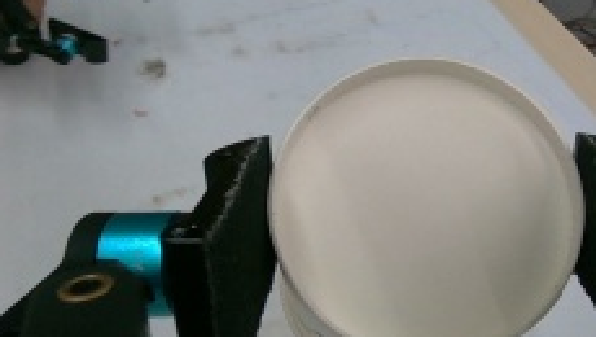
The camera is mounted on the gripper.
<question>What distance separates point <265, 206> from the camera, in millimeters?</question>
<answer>approx. 104mm</answer>
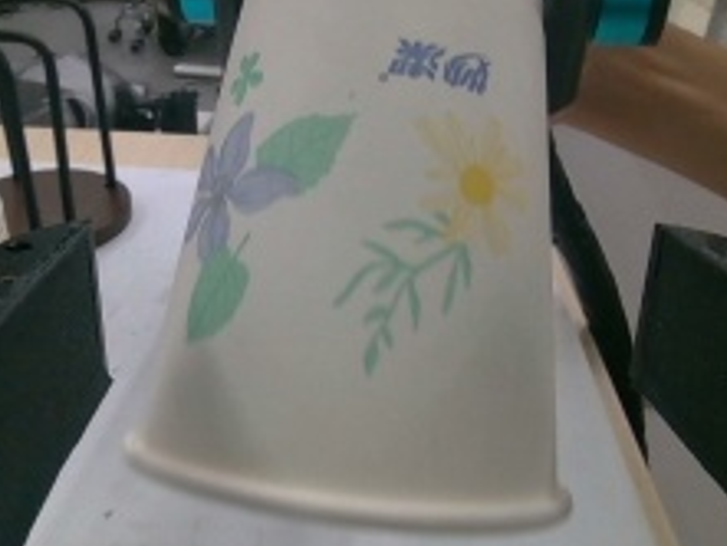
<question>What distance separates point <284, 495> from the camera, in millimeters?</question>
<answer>approx. 96mm</answer>
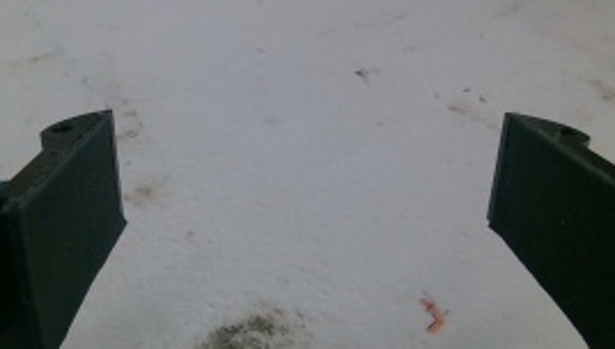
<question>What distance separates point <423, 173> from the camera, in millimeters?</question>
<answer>approx. 198mm</answer>
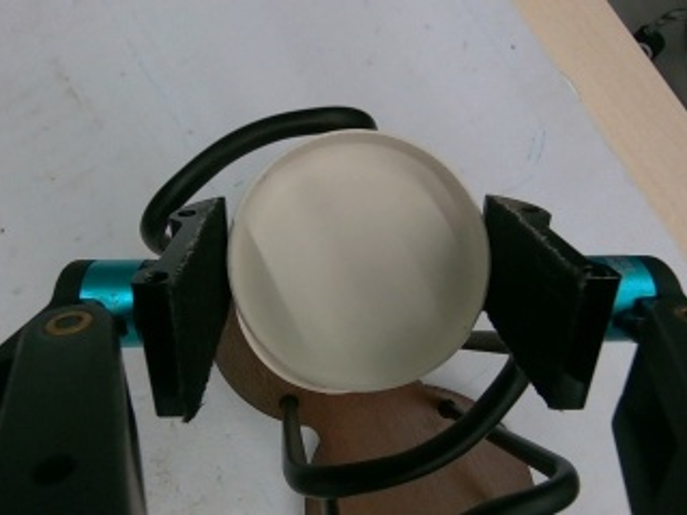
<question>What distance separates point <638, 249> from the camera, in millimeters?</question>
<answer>approx. 257mm</answer>
